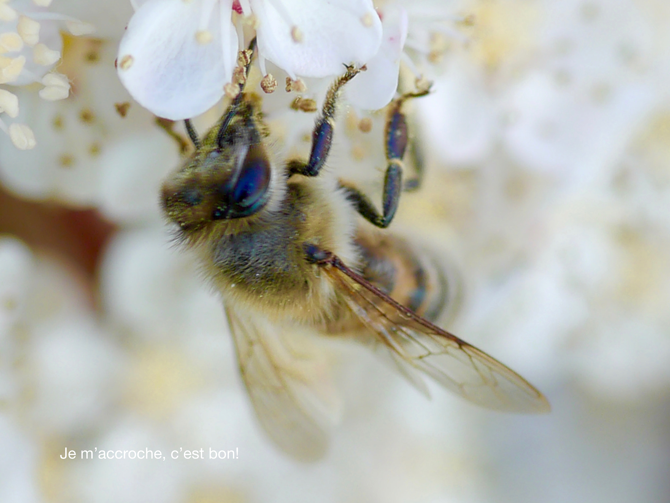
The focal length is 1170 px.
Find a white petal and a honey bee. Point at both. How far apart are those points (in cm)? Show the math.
White petal: pixel (382, 65), depth: about 4.0 cm
Honey bee: pixel (319, 272), depth: about 4.2 cm
Gap in the image plane: about 0.7 cm
Depth gap = 4.2 - 4.0 = 0.2 cm
Total distance = sqrt(gap in the image plane^2 + depth gap^2) = sqrt(0.7^2 + 0.2^2) = 0.7 cm
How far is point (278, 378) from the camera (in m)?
0.045
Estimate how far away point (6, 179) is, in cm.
4.8
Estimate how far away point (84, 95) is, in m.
0.046
